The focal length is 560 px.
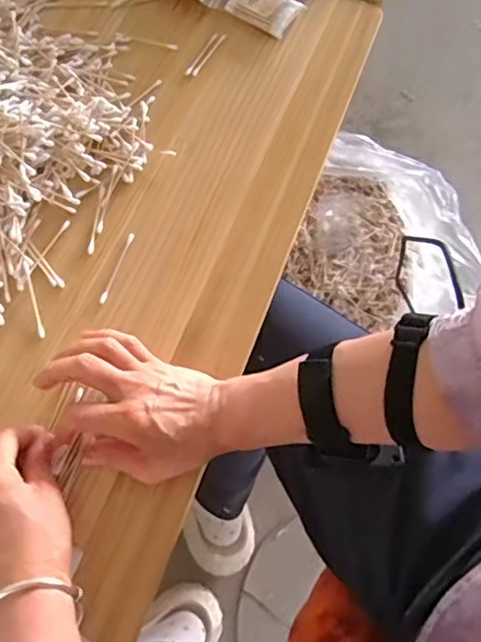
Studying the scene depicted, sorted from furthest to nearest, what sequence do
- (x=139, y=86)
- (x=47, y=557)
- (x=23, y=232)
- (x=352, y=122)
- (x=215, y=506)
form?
(x=352, y=122) > (x=215, y=506) > (x=139, y=86) > (x=23, y=232) > (x=47, y=557)

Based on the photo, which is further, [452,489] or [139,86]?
[139,86]

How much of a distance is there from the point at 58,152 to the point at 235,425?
0.318 meters

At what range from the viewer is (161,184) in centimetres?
56.1

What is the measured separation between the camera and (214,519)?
0.925 m

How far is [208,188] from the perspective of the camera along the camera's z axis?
563 millimetres

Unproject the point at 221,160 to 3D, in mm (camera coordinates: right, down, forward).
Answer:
(-20, -170, 576)

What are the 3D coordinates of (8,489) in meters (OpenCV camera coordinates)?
(-0.152, 0.107, 0.384)

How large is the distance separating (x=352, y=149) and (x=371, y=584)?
0.798 metres

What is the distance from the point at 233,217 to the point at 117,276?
0.420 ft

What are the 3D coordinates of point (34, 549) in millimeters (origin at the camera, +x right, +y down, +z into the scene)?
(-129, 139, 371)

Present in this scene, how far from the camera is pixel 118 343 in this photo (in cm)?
45.5

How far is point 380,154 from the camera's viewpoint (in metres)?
1.032

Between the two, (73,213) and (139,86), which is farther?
(139,86)

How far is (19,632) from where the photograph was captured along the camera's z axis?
339 mm

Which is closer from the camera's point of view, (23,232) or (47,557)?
(47,557)

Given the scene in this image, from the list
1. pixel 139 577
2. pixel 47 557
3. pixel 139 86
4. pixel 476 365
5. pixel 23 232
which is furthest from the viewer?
pixel 139 86

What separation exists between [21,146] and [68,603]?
0.377 m

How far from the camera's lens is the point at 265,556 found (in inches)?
40.59

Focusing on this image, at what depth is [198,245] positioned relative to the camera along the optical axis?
0.542 m

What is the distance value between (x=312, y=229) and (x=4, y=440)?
755 millimetres

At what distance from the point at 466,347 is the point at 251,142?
1.144 feet

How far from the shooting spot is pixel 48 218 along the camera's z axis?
533mm
